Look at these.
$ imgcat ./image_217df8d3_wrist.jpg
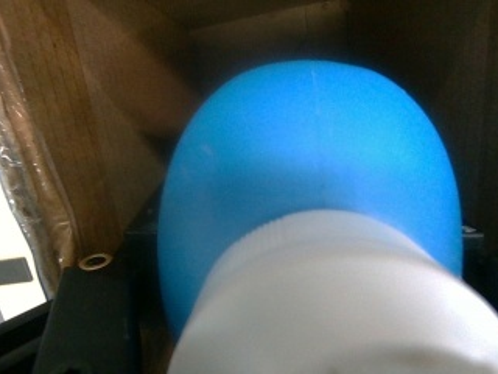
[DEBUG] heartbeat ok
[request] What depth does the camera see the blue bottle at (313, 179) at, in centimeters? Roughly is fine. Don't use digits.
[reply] Seven centimetres.
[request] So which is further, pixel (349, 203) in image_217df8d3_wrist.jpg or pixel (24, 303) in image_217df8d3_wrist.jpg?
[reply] Pixel (24, 303) in image_217df8d3_wrist.jpg.
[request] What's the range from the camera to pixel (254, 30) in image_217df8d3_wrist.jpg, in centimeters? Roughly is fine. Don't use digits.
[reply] Twenty centimetres.
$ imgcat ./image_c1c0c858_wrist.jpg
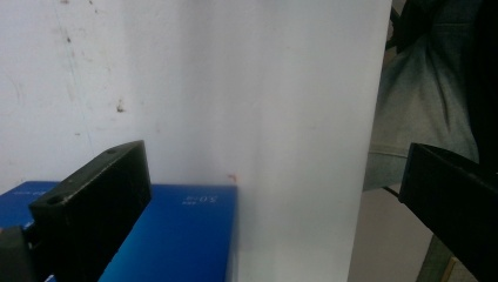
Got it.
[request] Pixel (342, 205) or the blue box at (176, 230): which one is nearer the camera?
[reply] The blue box at (176, 230).
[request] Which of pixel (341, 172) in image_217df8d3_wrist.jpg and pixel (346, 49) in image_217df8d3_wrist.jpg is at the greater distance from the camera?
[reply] Pixel (346, 49) in image_217df8d3_wrist.jpg.
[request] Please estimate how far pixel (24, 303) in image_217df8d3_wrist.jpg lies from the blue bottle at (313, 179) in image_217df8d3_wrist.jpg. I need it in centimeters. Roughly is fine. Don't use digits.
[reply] Thirty centimetres.
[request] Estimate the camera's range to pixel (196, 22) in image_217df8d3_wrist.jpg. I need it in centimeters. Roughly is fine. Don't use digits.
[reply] Eighteen centimetres.
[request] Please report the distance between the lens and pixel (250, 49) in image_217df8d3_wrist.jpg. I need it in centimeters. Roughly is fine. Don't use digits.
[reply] Twenty centimetres.
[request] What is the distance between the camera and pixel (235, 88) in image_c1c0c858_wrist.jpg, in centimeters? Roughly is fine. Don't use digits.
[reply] Twenty-five centimetres.
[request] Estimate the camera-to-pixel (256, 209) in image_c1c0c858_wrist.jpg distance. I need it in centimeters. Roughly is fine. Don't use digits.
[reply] Thirty centimetres.
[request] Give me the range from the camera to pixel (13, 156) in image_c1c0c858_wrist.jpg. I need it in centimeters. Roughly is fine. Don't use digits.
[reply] Twenty-eight centimetres.
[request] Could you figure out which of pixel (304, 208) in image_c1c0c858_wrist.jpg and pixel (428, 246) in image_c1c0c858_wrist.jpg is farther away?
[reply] Pixel (428, 246) in image_c1c0c858_wrist.jpg.
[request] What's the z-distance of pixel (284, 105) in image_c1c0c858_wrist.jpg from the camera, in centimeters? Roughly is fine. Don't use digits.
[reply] Twenty-five centimetres.
